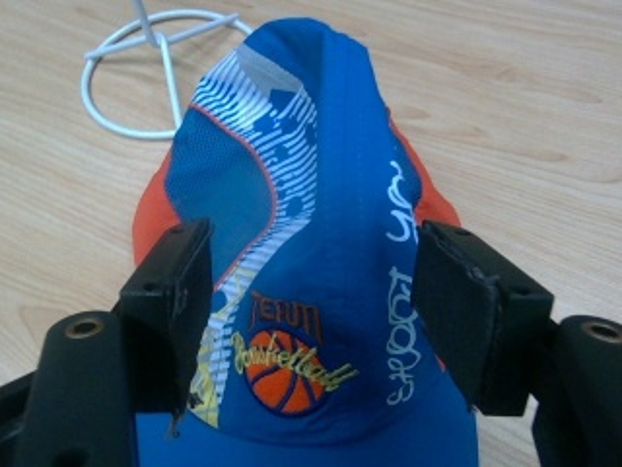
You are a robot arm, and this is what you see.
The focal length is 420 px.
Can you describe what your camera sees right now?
A blue and orange cap with a basketball design on its front is resting on a light wood-grain surface. My two dark gripper fingers reach in from the left and right edges over it. Behind the cap, near the top left, is a white loop-shaped item with thin rods.

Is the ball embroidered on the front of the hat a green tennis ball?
No, the embroidered ball is an orange basketball.

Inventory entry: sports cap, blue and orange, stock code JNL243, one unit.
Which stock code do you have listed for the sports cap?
The sports cap's stock code is JNL243.

which of the spot at [92, 69] and the spot at [238, 432] does the camera see from farther away
Reply in plain English.
Probably the spot at [92, 69].

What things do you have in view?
A cap, a white loop-shaped item, a wooden surface and my gripper fingers.

